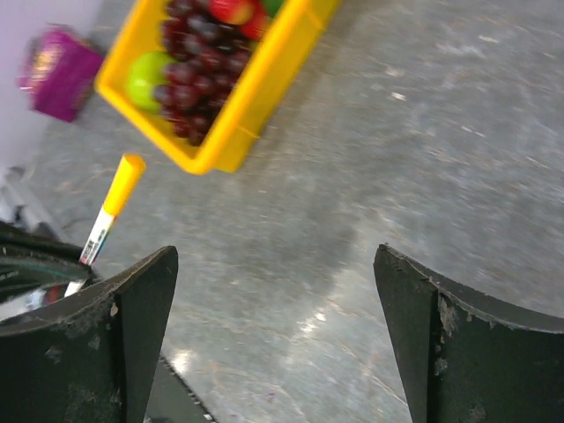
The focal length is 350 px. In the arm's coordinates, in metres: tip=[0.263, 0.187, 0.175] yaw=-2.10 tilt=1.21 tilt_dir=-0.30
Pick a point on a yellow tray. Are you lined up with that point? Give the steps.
Yellow tray: pixel (302, 19)
Where the gripper would land if lowered straight down: (379, 277)
Error right in the image ≈ -0.034 m
Error up in the image ≈ 0.231 m
Image right, in the arm's axes = (cos(yaw), sin(yaw)) = (cos(-2.10), sin(-2.10)) = (-0.505, -0.863)
Image up, in the arm's axes = (-sin(yaw), cos(yaw)) = (0.863, -0.505)
Move = error right · image right + error up · image up = -0.034 · (-0.505, -0.863) + 0.231 · (0.863, -0.505) = (0.217, -0.087) m
New position = tip + move = (0.263, 0.187) + (0.217, -0.087) = (0.480, 0.100) m
Distance to move = √(0.217² + (-0.087)²) = 0.234 m
Lined up (within 0.02 m)? 0.234 ≥ 0.02, so no
